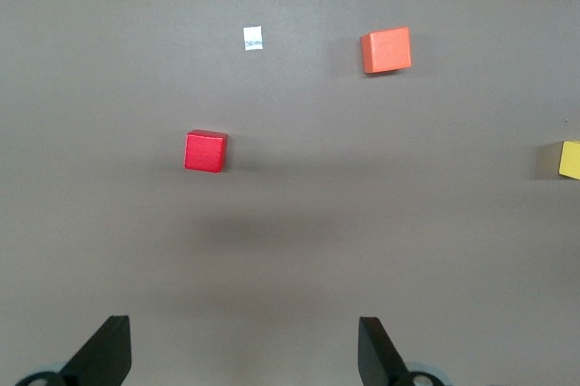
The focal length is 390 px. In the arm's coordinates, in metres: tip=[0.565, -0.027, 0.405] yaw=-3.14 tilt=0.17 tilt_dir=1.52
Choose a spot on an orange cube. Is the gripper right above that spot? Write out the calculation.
Orange cube: pixel (387, 51)
Spot straight below the gripper: (265, 149)
Offset right in the image ≈ 0.159 m
Offset up in the image ≈ 0.131 m
Image right, in the arm's axes = (cos(yaw), sin(yaw)) = (cos(-3.14), sin(-3.14)) = (-1.000, -0.002)
Image up, in the arm's axes = (-sin(yaw), cos(yaw)) = (0.002, -1.000)
Move = offset right × image right + offset up × image up = 0.159 × (-1.000, -0.002) + 0.131 × (0.002, -1.000) = (-0.159, -0.131) m
Target = tip + move = (0.565, -0.027) + (-0.159, -0.131) = (0.406, -0.158) m
Length of the move = √((-0.159)² + (-0.131)²) = 0.206 m
Lined up (within 0.02 m)? 0.206 ≥ 0.02, so no
